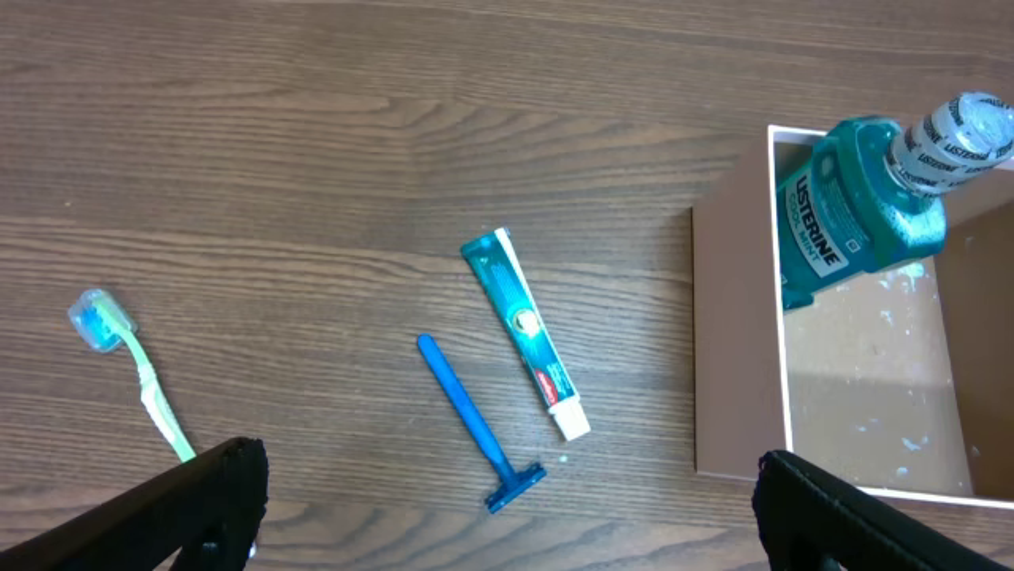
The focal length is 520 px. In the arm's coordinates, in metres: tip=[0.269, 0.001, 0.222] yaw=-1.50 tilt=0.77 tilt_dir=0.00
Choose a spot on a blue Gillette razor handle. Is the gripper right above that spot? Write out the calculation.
Blue Gillette razor handle: pixel (515, 481)
Where the gripper would land: (476, 457)
Error right in the picture ≈ 0.023 m
Error up in the picture ≈ -0.014 m
Picture right, in the arm's axes = (cos(yaw), sin(yaw)) = (cos(-1.50), sin(-1.50)) = (0.071, -0.997)
Picture up, in the arm's axes = (-sin(yaw), cos(yaw)) = (0.997, 0.071)
Move = error right * picture right + error up * picture up = 0.023 * (0.071, -0.997) + (-0.014) * (0.997, 0.071) = (-0.012, -0.024) m
New position = tip + move = (0.269, 0.001) + (-0.012, -0.024) = (0.257, -0.023) m
Distance to move = sqrt((-0.012)^2 + (-0.024)^2) = 0.027 m
Lined up (within 0.02 m)? 0.027 >= 0.02, so no
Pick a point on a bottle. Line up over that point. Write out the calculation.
Bottle: pixel (861, 200)
Where the gripper would land: (476, 457)
Error right in the picture ≈ 0.171 m
Error up in the picture ≈ 0.114 m
Picture right, in the arm's axes = (cos(yaw), sin(yaw)) = (cos(-1.50), sin(-1.50)) = (0.071, -0.997)
Picture up, in the arm's axes = (-sin(yaw), cos(yaw)) = (0.997, 0.071)
Move = error right * picture right + error up * picture up = 0.171 * (0.071, -0.997) + 0.114 * (0.997, 0.071) = (0.126, -0.162) m
New position = tip + move = (0.269, 0.001) + (0.126, -0.162) = (0.395, -0.161) m
Distance to move = sqrt(0.126^2 + (-0.162)^2) = 0.205 m
Lined up before moving (within 0.02 m)? 0.205 >= 0.02, so no
